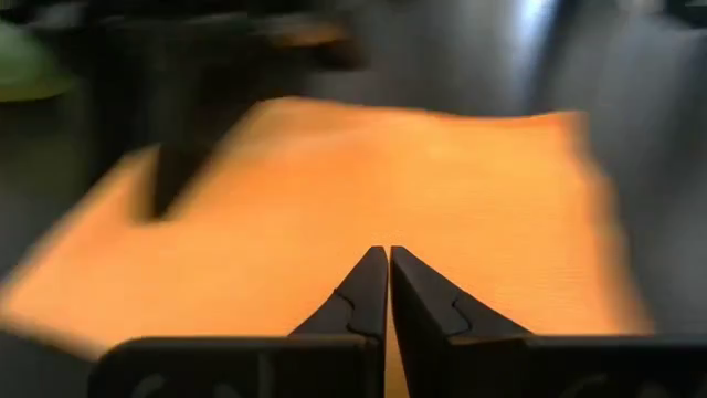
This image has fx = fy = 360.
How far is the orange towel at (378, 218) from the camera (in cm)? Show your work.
Real span ≈ 24.9 cm
Edges: (50, 233), (610, 209)
Apparent span = sqrt((610 - 50)^2 + (233 - 209)^2) = 561 px
Distance from the camera = focal length * real span / apparent span = 360 * 24.9 / 561 = 16.0 cm
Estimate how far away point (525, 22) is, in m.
0.301
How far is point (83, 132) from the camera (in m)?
0.204
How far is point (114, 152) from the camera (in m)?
0.163
